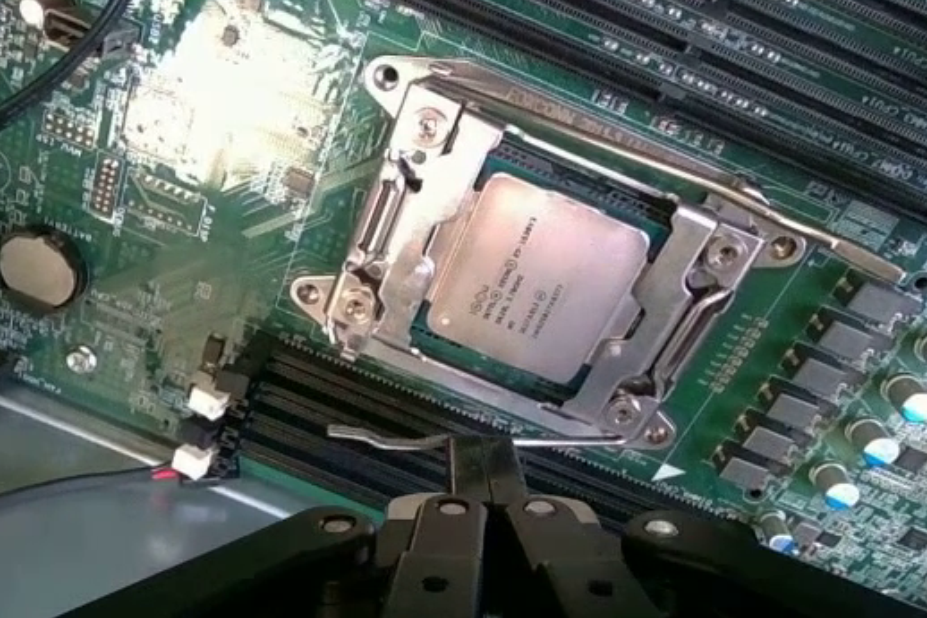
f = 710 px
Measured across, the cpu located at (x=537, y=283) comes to 3.8 centimetres.
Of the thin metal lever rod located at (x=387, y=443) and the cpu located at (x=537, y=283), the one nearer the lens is the cpu.
